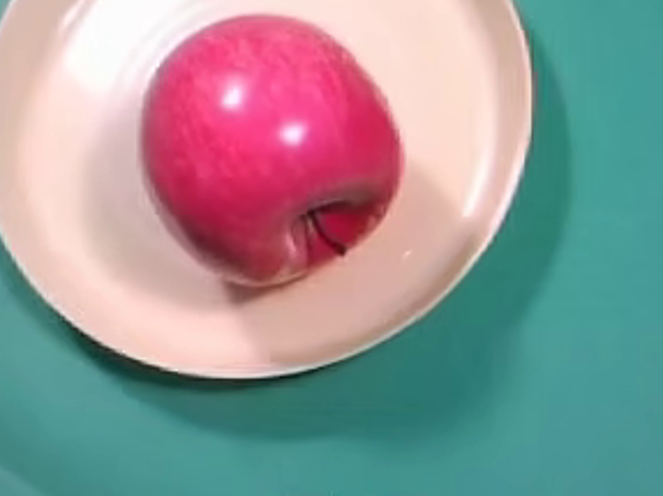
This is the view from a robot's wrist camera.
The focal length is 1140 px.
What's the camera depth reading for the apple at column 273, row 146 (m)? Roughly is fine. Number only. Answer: 0.30
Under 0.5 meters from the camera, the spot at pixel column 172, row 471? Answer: Yes.
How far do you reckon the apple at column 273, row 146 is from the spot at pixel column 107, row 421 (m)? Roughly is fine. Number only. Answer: 0.12
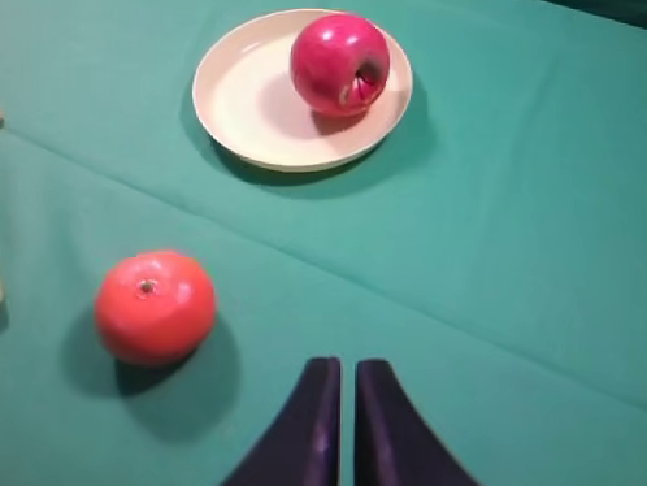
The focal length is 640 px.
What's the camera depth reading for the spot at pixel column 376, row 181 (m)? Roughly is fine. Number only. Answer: 0.51
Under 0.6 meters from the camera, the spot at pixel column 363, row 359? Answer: Yes.
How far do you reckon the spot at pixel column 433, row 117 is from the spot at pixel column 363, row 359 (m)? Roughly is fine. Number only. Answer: 0.22
